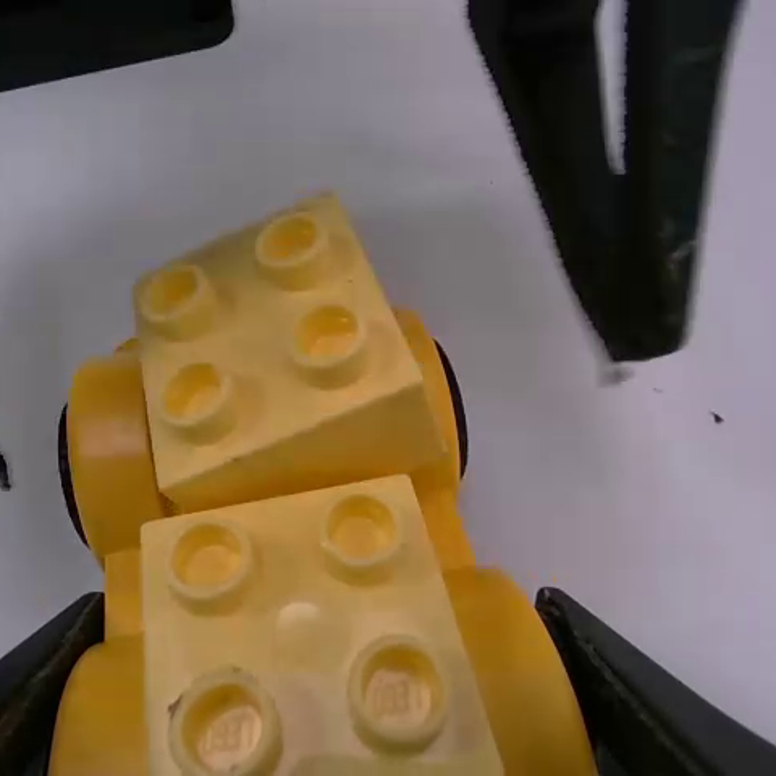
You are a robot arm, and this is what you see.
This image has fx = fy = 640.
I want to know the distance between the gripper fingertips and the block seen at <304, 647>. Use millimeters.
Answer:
34
